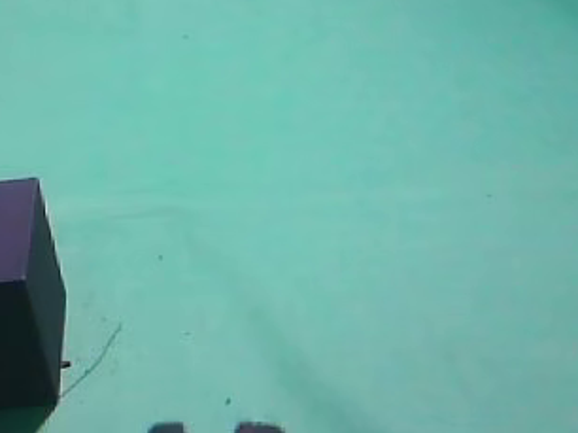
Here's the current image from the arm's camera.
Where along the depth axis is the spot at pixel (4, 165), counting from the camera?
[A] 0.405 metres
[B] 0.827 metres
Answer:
A
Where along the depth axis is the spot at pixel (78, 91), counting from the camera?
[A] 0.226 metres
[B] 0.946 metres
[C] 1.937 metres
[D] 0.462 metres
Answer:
D
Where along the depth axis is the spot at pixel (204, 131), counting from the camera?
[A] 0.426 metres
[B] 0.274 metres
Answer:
A
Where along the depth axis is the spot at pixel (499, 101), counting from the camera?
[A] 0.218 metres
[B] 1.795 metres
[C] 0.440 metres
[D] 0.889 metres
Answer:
C
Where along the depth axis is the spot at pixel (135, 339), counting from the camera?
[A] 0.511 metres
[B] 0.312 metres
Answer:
B
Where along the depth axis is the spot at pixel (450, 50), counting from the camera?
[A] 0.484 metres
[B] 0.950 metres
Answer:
A
